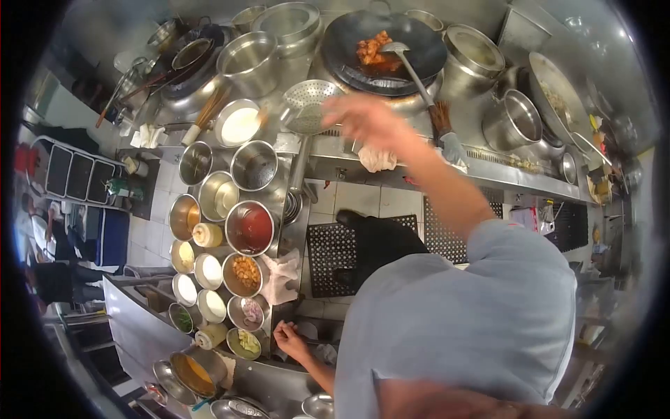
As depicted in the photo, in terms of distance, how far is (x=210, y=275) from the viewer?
56.3cm

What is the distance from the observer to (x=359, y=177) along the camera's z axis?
1320mm

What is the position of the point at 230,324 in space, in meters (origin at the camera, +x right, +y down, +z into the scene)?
(-0.390, 0.473, 0.562)

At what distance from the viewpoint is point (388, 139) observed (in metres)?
0.336

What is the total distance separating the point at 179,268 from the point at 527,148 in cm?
155.4

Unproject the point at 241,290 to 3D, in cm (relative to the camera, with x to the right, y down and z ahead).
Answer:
(-33.3, 33.4, 59.1)

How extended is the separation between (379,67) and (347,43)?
0.495 ft

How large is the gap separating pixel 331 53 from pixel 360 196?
930 millimetres

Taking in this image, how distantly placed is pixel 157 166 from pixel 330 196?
1.607 meters

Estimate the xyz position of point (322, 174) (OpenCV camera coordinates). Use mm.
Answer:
(-123, -92, 1346)

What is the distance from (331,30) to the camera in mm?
660

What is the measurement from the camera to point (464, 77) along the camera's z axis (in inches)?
30.85

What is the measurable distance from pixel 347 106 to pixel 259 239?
1.749 ft

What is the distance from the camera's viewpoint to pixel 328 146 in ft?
2.225

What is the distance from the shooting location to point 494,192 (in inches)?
57.73

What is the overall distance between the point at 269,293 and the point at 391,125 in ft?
1.915

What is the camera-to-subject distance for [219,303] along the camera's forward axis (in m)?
0.530

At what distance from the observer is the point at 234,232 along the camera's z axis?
0.596m
